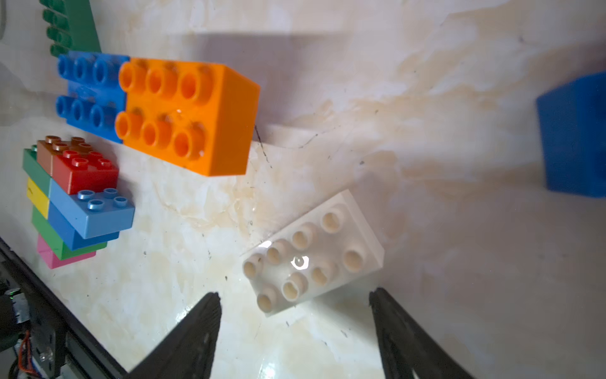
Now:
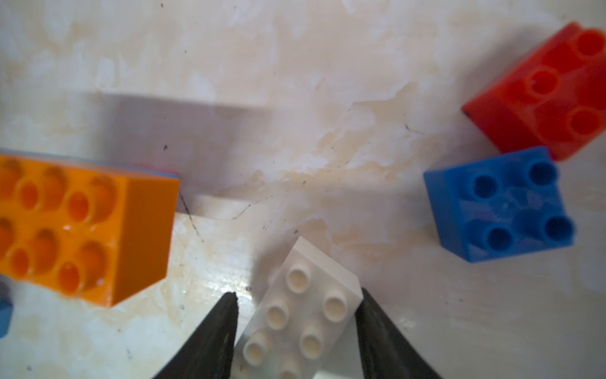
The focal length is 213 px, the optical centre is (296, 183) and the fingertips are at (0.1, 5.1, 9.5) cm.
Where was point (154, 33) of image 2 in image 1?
out of view
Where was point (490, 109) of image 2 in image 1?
out of view
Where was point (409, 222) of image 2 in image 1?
[505, 158]
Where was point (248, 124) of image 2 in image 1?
[322, 51]
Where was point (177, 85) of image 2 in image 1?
[256, 19]
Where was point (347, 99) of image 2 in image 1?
[440, 11]
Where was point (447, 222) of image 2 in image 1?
[563, 154]
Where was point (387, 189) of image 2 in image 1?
[480, 117]
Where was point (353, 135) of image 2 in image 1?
[443, 55]
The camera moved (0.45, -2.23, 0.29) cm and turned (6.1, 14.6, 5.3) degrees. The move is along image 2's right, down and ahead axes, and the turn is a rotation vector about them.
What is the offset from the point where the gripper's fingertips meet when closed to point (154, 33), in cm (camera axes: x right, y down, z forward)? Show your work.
Match in image 1: out of view, so can't triangulate
Depth: about 12.6 cm
Right of the camera: about -8.4 cm
Down from the camera: about -8.3 cm
Offset = (right, down, depth) - fingertips = (-8.4, -8.3, 12.6) - (0.1, 5.1, 9.5) = (-8.5, -13.4, 3.1) cm
Would closing now pinch that exact spot? no
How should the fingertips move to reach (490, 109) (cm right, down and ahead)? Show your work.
Match in image 1: out of view, so can't triangulate
Depth: about 8.2 cm
Right of the camera: about 7.5 cm
Down from the camera: about -2.7 cm
Offset = (right, down, depth) - fingertips = (7.5, -2.7, 8.2) - (0.1, 5.1, 9.5) = (7.4, -7.8, -1.3) cm
Would closing now pinch that exact spot? no
